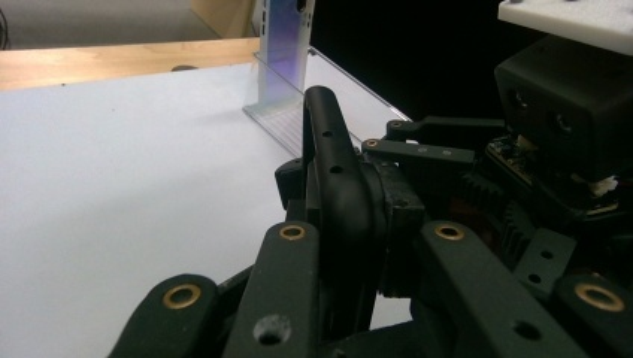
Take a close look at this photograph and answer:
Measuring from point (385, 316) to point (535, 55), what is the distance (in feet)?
0.735

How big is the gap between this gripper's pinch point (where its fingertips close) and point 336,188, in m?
0.031

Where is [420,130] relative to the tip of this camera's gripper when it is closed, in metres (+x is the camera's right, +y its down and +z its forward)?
(0.041, -0.026, 0.047)

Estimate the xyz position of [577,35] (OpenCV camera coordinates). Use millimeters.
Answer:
(71, -39, 87)

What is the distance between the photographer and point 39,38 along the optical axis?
4.372ft

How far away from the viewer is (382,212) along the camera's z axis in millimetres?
81

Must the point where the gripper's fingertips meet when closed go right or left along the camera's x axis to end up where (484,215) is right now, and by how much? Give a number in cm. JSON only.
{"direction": "right", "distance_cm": 5.7}

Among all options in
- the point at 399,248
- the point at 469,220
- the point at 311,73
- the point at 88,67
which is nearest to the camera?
the point at 399,248

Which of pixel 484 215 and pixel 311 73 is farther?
pixel 311 73

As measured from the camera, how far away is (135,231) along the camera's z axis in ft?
0.799

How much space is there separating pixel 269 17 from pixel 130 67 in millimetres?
205

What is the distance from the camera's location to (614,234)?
95 mm

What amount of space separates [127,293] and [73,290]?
3.1 centimetres

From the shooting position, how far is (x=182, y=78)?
1.301 feet

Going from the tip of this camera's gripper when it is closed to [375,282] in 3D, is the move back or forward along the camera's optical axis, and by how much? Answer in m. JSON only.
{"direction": "back", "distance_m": 0.028}

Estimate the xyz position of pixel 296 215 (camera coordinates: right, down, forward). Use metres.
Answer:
(-0.006, 0.011, 0.095)

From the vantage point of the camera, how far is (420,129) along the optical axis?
159mm

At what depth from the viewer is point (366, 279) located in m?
0.081

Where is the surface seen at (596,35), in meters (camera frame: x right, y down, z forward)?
(0.072, -0.037, 0.083)

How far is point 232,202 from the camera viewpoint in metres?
0.293

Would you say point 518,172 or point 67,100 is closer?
point 518,172

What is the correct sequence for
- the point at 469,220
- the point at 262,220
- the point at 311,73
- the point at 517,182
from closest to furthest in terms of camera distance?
the point at 517,182, the point at 469,220, the point at 262,220, the point at 311,73

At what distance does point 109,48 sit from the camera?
0.423m

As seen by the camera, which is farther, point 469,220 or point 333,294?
point 469,220

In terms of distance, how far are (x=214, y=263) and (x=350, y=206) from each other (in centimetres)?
19.9

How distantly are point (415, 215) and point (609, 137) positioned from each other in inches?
2.48

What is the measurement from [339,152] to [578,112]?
6.8 cm
